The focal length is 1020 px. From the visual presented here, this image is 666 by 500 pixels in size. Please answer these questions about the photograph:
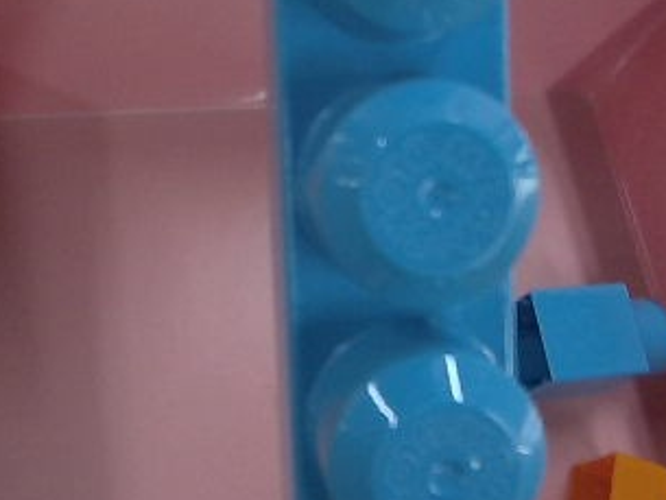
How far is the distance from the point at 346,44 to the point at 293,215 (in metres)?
0.02

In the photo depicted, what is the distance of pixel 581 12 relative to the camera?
0.38 metres

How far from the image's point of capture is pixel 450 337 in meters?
0.12

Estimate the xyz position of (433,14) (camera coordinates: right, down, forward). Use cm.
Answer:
(1.1, -2.6, 11.1)

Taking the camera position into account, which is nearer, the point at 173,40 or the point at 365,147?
the point at 365,147

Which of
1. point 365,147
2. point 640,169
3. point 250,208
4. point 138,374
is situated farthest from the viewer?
point 640,169

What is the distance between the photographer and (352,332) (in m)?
0.13

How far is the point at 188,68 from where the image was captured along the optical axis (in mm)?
361

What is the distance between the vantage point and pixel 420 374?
0.12m

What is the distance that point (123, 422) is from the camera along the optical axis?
12.86 inches

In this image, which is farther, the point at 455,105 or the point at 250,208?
the point at 250,208

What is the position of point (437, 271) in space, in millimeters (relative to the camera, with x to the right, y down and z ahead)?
(11, 2, 111)

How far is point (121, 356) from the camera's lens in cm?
33.3

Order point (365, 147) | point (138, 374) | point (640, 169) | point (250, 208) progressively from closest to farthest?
point (365, 147), point (138, 374), point (250, 208), point (640, 169)

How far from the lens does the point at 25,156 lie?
0.35 metres

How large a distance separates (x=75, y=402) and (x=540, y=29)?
22.0 centimetres

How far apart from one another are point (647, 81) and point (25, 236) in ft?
0.77

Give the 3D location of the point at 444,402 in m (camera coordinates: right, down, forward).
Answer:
(0.013, 0.017, 0.116)

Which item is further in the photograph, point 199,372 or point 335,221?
point 199,372

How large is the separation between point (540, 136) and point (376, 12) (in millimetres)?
307

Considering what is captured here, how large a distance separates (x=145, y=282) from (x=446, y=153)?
9.68 inches

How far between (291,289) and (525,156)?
0.03 meters

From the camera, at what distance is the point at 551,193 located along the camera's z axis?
0.40m
